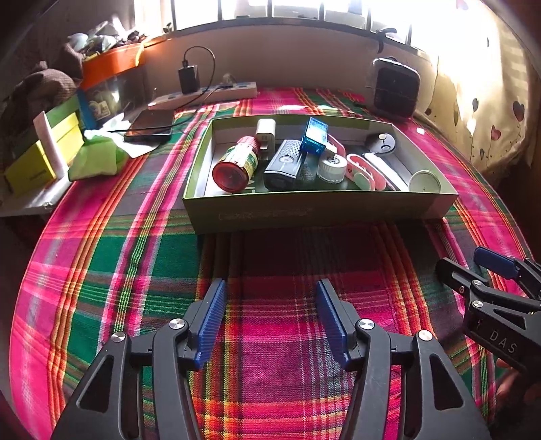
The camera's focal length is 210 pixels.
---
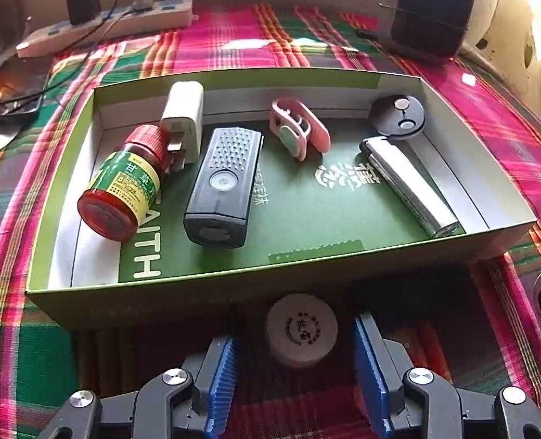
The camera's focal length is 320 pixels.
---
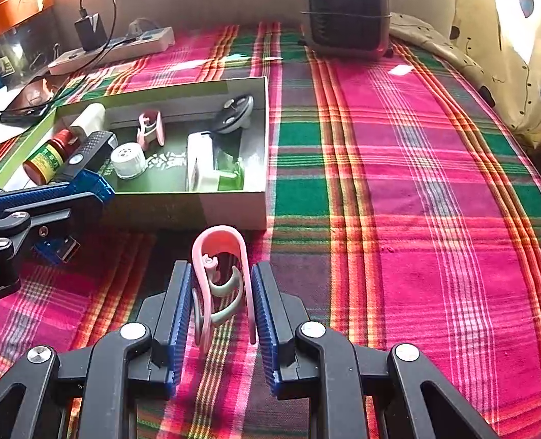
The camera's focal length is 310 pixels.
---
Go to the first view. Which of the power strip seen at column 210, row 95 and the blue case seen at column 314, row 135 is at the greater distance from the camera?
the power strip
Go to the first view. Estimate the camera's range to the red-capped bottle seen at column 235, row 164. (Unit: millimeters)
156 millimetres
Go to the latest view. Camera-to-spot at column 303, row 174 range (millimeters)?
231 millimetres
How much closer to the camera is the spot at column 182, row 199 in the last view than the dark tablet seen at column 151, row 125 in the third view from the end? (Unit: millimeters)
86 millimetres
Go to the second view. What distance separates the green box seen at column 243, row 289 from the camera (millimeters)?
111 millimetres
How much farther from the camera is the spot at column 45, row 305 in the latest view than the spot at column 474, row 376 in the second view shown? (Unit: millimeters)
50 millimetres
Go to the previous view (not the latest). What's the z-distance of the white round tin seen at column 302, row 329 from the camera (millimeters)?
109 millimetres
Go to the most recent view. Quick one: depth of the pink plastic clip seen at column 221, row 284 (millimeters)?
121 millimetres
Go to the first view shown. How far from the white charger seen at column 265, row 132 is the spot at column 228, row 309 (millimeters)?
160 millimetres
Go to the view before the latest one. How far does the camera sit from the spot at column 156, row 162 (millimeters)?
147 millimetres
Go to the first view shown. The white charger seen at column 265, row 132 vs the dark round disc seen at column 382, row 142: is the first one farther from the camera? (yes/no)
no
